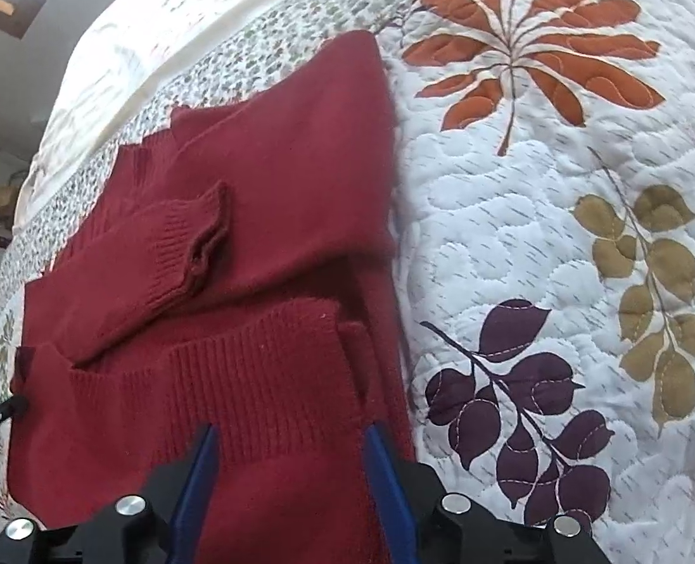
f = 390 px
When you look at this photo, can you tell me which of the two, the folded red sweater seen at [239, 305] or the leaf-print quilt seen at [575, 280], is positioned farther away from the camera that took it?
The folded red sweater.
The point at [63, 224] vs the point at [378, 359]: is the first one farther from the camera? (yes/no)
Yes.
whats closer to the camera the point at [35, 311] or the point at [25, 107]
The point at [35, 311].
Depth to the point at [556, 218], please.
5.8 inches.
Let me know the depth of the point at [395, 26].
9.1 inches.
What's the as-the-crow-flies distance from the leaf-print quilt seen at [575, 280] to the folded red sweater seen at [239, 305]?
6.8 inches.
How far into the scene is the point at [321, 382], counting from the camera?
6.3 inches.
